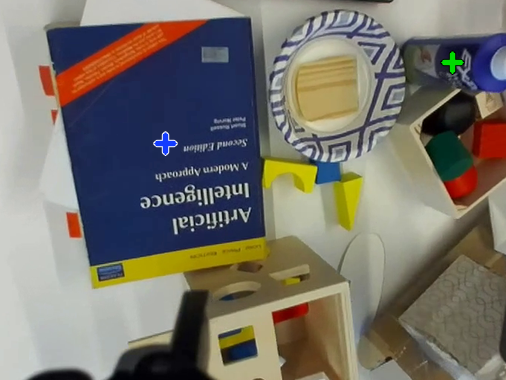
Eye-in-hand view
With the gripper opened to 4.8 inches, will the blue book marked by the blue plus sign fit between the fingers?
no
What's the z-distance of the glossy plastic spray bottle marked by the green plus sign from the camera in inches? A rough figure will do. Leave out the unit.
20
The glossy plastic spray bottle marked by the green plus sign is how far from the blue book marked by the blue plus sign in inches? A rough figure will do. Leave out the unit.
11
